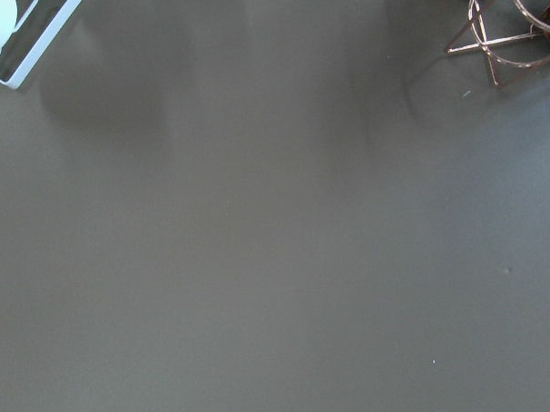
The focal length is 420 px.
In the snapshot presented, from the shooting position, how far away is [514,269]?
386 mm

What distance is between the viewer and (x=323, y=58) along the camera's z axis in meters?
0.397

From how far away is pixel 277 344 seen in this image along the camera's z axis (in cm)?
37.9

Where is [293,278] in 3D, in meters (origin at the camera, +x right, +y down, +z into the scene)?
(0.017, 0.066, 0.383)

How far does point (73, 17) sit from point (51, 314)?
27.5 cm

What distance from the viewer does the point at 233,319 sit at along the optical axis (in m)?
0.380

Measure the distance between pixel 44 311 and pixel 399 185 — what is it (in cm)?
34.2

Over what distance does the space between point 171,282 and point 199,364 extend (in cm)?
7.7

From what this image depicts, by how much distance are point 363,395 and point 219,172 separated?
23.9 cm

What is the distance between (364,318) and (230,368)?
0.128m

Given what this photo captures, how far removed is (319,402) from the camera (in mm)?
375

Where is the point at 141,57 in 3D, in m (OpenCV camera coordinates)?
(-0.125, -0.138, 0.395)

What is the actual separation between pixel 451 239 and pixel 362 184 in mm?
96

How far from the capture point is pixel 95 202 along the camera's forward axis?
1.266ft

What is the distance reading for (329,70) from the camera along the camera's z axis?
397mm

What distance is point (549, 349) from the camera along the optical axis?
14.99 inches

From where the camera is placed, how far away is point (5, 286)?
0.380 m

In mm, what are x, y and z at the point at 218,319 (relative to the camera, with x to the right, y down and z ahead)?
(-51, 103, 380)
